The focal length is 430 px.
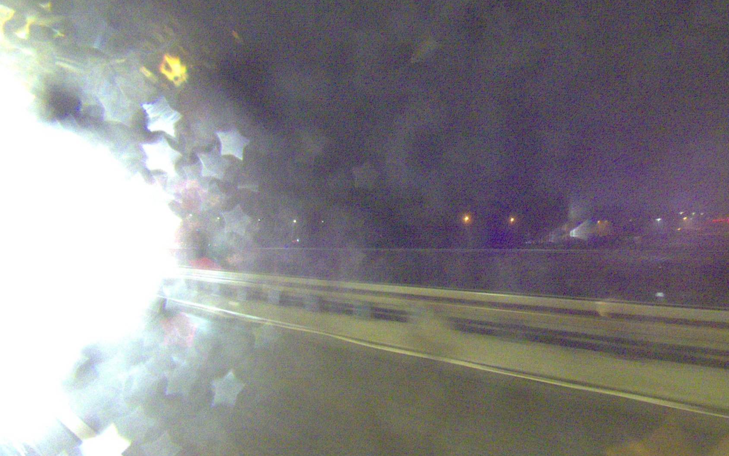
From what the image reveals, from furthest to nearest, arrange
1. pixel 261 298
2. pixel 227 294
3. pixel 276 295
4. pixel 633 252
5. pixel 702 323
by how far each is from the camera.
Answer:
pixel 227 294 > pixel 261 298 > pixel 276 295 > pixel 633 252 > pixel 702 323

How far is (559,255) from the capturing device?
7.95 m

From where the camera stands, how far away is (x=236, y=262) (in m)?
16.0

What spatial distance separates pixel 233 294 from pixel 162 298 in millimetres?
2039

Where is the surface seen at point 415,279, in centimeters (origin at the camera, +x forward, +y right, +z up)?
(1002, 117, -115)

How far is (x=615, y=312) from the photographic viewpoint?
15.3 feet

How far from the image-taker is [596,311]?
4.85 m

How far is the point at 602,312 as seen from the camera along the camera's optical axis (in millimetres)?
4771

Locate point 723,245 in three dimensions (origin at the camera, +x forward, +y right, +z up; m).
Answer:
(6.46, 5.32, -0.25)

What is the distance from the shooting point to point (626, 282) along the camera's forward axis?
285 inches

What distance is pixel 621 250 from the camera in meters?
7.23

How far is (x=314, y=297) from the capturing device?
8.10 meters

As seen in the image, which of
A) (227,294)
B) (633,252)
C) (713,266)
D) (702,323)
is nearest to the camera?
(702,323)

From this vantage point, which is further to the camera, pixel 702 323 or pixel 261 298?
pixel 261 298

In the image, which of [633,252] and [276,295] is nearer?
[633,252]

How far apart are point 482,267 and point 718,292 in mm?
3769

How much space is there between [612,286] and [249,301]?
7461 millimetres

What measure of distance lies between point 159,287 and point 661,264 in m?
13.6

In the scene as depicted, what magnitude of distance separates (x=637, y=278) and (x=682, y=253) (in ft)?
2.35

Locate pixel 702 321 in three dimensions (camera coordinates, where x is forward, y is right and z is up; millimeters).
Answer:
(4262, 3315, -892)

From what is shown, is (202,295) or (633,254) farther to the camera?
(202,295)

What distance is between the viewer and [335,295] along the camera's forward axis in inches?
299

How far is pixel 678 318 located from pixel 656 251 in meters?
3.01
